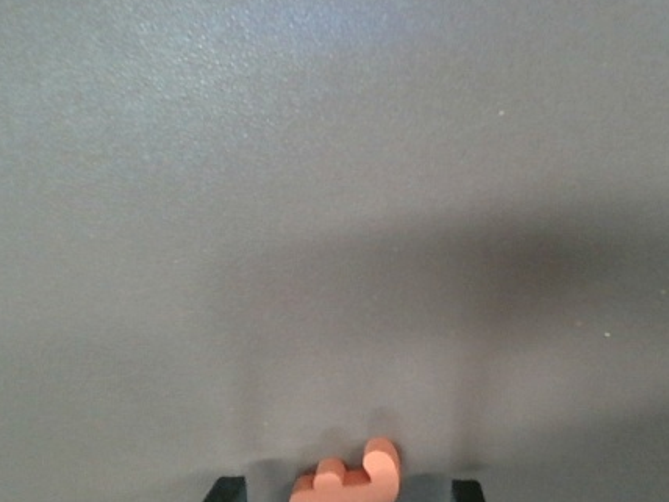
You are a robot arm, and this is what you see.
estimated depth of the spot at pixel (239, 49): 151mm
the spot at pixel (42, 268) depth estimate: 167mm
depth reading for the spot at pixel (116, 146): 159mm
the spot at pixel (371, 57) observed depth: 146mm
depth of the spot at pixel (357, 449): 162mm
depth of the spot at pixel (460, 393): 155mm
estimated depth of the spot at pixel (108, 46): 156mm
